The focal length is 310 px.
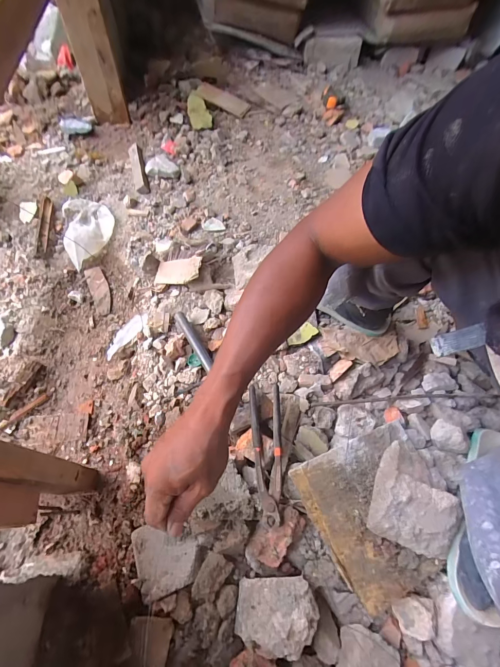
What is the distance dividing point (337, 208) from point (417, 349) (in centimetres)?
47.7

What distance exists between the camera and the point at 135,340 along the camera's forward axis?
0.658 m

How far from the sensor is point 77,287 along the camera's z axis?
0.735 m

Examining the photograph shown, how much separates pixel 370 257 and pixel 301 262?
0.229 ft

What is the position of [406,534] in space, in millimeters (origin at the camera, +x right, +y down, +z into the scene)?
(215, 277, 432)

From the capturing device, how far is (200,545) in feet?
1.630

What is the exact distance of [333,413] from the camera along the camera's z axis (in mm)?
570

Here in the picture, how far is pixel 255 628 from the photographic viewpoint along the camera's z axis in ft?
1.334

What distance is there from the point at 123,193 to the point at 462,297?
2.840 feet

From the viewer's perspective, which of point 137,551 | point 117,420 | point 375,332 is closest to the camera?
point 137,551

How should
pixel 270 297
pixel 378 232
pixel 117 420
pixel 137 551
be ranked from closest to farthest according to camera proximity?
pixel 378 232 < pixel 270 297 < pixel 137 551 < pixel 117 420

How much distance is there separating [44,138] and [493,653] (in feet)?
4.783

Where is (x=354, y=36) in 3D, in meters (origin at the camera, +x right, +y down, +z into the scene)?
(0.422, -1.199, 1.268)

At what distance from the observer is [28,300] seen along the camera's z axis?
2.254ft

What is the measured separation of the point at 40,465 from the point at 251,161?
0.972 meters

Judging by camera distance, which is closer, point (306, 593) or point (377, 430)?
point (306, 593)

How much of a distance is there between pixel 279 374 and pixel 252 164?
0.720 metres

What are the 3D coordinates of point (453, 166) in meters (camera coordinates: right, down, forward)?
(0.133, -0.109, 0.206)

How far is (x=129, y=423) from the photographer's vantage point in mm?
577

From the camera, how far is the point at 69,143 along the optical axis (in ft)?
3.032

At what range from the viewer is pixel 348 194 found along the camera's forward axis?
1.018ft

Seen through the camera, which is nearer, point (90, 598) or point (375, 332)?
point (90, 598)

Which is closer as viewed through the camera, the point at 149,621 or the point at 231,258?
the point at 149,621
